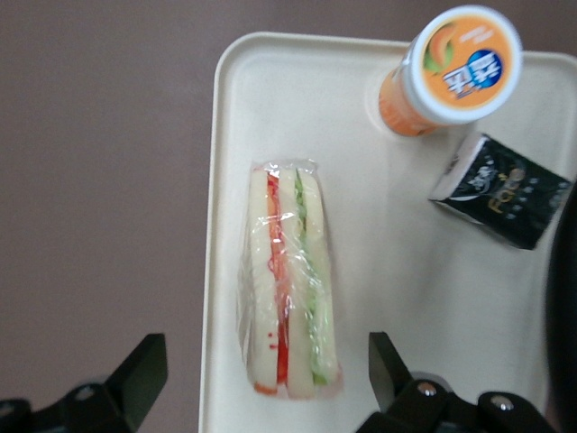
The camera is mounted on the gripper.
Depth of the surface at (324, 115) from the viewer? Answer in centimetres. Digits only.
25.1
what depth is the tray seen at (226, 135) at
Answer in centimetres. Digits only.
25.3
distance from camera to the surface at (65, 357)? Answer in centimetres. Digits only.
27.9
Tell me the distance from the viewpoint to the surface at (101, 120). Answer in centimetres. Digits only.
25.6
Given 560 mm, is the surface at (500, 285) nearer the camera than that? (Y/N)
Y.
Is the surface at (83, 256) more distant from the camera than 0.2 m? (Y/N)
Y.
